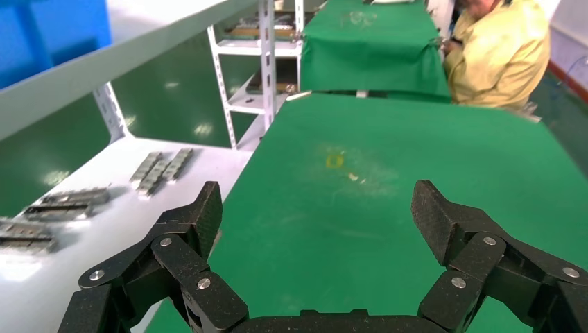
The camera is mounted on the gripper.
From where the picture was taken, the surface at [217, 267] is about 15.5 in away.
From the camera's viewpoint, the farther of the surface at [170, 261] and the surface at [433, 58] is the surface at [433, 58].
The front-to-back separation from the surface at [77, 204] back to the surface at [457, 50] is 27.3 in.
